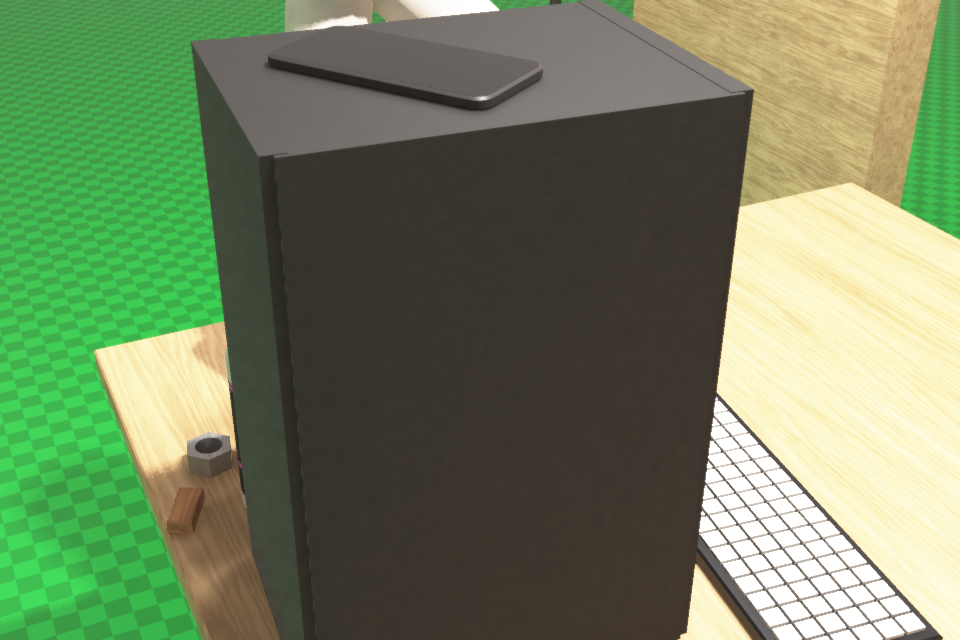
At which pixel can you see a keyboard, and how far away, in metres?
[789,552], 0.972 metres

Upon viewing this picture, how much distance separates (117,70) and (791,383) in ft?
10.673

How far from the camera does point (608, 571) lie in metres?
0.846

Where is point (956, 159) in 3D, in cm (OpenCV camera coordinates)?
(132.4, -44.6, 332.1)

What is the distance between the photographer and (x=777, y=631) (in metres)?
0.895

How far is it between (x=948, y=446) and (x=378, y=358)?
673 mm

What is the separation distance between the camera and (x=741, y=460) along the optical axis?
1.079m

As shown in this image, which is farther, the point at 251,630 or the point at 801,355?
the point at 801,355

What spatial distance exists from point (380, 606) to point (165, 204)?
242.5 cm

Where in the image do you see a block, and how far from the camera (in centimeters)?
(185,510), 101.9 centimeters

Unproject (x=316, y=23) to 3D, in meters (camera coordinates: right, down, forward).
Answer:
(-0.138, -0.249, 1.005)

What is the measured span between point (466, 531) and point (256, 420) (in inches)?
6.34

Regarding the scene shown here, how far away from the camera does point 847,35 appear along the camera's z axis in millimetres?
1983

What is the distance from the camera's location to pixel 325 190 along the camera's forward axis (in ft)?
2.054

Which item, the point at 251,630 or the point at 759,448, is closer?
the point at 251,630

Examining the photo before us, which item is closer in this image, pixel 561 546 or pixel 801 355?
pixel 561 546

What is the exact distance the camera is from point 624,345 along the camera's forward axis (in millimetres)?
752

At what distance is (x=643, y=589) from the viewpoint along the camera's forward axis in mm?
869

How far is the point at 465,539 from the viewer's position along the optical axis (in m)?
0.781
